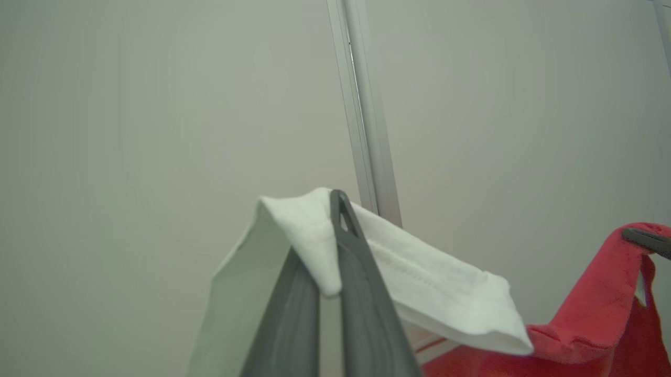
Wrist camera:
Estimate how far from the lens the post near x=367, y=130 is.
0.449 m
What is the depth value of point x=303, y=176?
0.407 m
nearer the camera? point x=463, y=231 or point x=130, y=234
point x=130, y=234
What's the camera's distance to point x=120, y=33?
0.347 m
farther from camera: point x=573, y=237 than point x=156, y=94? (yes/no)
yes
Based on this photo, what's the distance between point x=120, y=33 and the post near x=367, y=130?
0.396 m
Range to point x=567, y=198?
0.545 m
